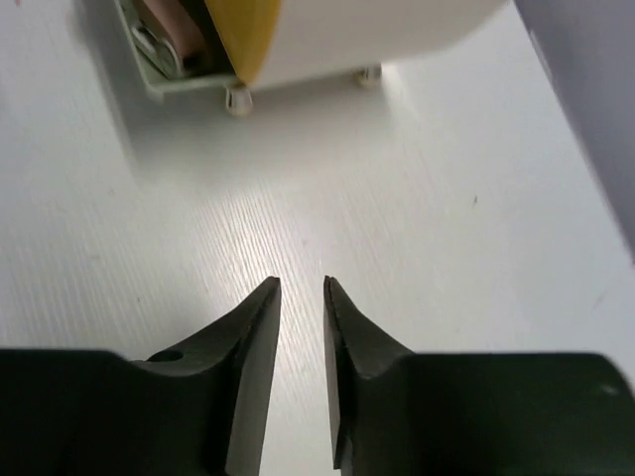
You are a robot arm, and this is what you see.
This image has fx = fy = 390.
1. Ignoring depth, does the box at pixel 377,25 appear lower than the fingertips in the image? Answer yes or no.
No
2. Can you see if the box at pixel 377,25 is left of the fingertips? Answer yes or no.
No
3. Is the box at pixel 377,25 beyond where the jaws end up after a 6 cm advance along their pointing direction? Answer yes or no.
Yes
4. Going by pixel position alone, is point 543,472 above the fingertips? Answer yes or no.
No
